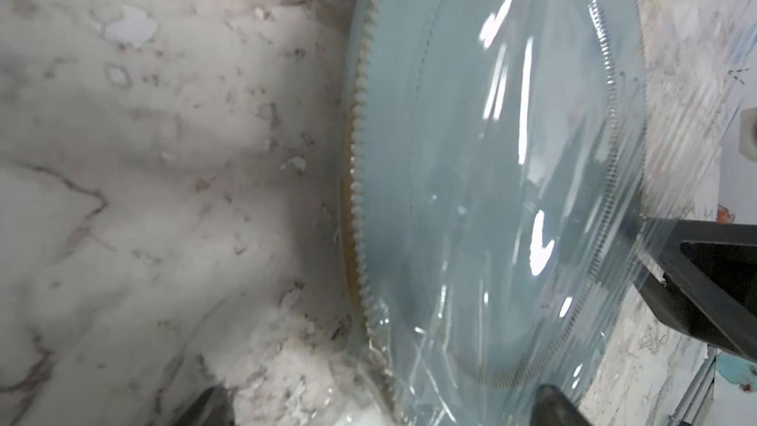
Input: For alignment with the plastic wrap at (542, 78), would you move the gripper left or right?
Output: I'd say right.
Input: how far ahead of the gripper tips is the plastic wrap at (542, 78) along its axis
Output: Approx. 0.081 m.
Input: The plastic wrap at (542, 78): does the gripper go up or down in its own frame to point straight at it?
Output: Go up.
